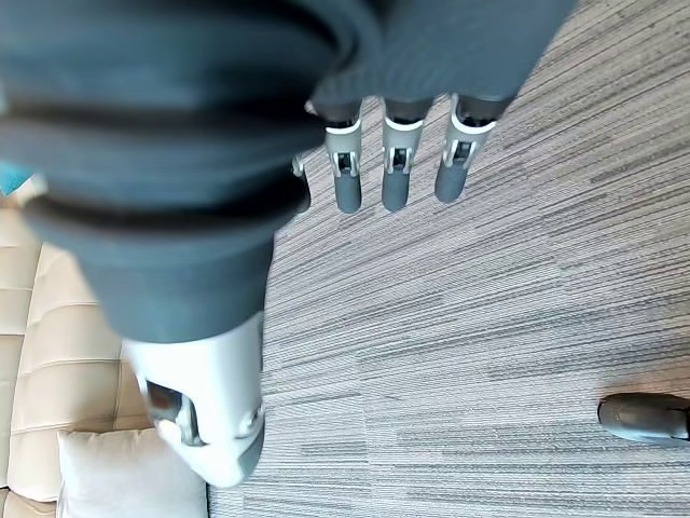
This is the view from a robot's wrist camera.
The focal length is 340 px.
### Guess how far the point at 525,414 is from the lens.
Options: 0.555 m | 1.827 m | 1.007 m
0.555 m

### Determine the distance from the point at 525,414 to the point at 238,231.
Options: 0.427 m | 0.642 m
0.642 m

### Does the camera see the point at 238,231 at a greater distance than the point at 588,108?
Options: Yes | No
No

